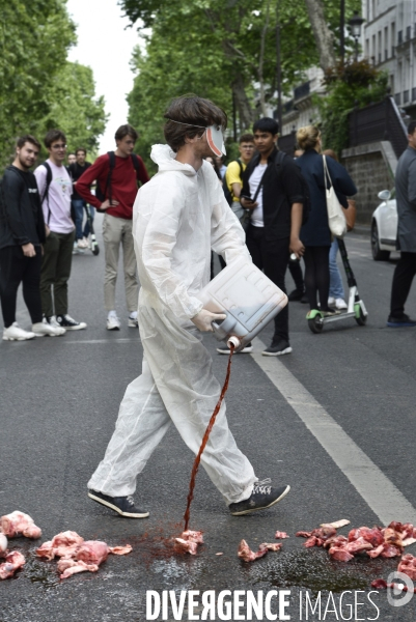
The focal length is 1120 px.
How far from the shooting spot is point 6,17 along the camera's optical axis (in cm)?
3434

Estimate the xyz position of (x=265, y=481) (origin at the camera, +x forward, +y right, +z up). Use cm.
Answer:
(498, 25, -75)

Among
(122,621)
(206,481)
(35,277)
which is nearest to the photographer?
(122,621)

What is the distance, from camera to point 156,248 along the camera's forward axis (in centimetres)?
451

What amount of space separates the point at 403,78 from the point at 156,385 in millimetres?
67272

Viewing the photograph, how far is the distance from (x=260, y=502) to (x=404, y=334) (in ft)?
19.9

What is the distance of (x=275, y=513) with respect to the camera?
4898 millimetres

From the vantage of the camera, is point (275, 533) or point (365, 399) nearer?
point (275, 533)

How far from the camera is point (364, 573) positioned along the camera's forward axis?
160 inches

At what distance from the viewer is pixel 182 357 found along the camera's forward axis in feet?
15.6

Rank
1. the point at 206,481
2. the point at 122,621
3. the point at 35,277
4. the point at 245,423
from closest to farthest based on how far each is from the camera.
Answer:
the point at 122,621 → the point at 206,481 → the point at 245,423 → the point at 35,277

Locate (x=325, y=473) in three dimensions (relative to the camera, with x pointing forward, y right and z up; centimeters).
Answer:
(555, 58, -80)

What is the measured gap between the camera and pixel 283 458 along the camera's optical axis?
5.88 m

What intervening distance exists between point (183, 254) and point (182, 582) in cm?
138

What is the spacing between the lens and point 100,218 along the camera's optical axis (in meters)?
60.9

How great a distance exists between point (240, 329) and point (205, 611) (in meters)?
1.22

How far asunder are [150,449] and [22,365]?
4567 mm

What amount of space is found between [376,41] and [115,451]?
74.0 meters

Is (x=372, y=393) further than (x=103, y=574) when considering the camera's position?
Yes

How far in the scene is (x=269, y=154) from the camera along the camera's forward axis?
9297 mm

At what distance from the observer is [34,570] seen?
13.7 ft

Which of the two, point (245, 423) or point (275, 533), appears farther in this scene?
point (245, 423)

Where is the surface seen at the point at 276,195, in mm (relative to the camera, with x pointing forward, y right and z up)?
(9312, 567, 958)
